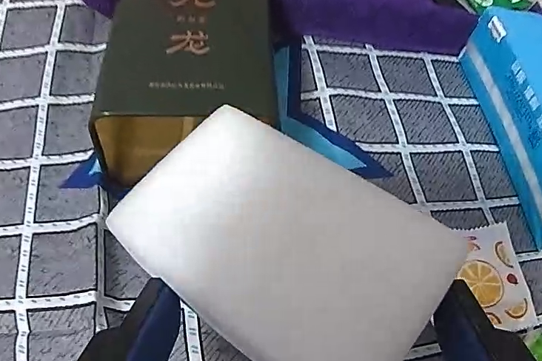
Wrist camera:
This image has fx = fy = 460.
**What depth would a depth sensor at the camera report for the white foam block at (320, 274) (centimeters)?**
~10.4 cm.

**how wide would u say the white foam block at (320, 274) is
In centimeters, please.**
~5.2 cm.

